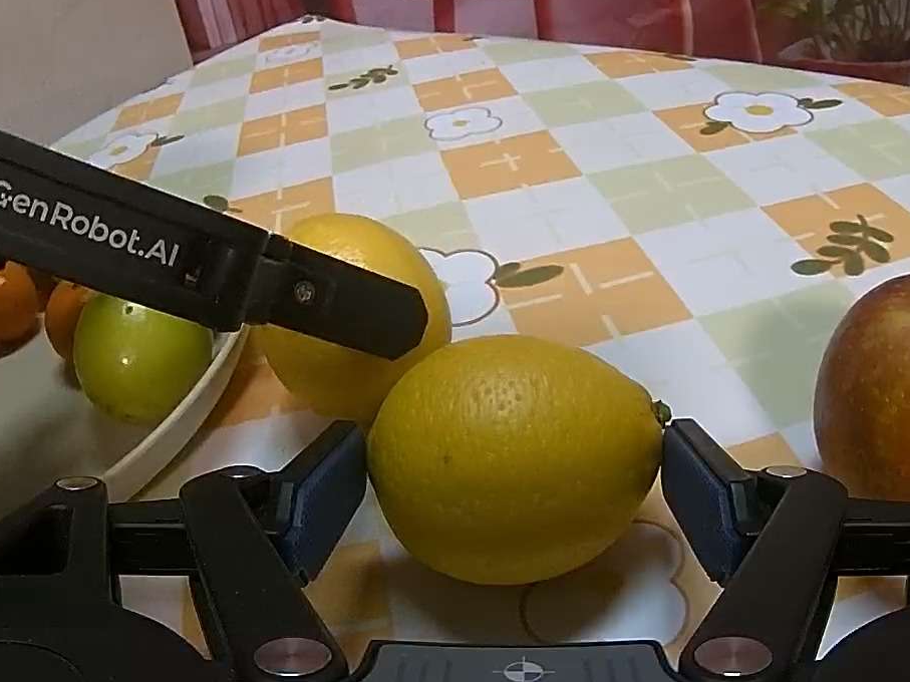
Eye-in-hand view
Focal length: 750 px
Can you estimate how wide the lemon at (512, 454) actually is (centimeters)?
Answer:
~5 centimetres
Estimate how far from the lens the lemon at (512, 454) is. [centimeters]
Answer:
~12 centimetres
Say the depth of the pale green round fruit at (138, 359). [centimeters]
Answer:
~20 centimetres
